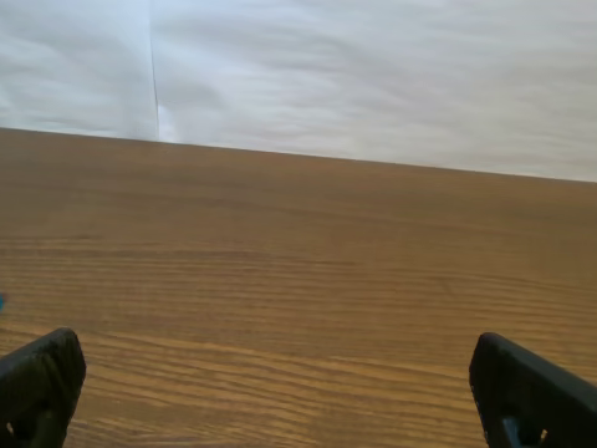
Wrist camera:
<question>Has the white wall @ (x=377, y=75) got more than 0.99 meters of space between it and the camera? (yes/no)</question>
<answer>No.</answer>
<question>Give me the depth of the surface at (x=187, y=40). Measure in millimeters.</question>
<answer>~549 millimeters.</answer>
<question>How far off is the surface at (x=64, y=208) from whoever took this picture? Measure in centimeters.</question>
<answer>~44.6 centimeters.</answer>
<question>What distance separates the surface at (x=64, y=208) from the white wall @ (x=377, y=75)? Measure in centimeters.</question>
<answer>~43.4 centimeters.</answer>
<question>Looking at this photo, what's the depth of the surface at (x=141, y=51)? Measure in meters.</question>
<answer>~0.559 meters.</answer>
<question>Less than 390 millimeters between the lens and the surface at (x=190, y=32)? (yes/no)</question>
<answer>No.</answer>
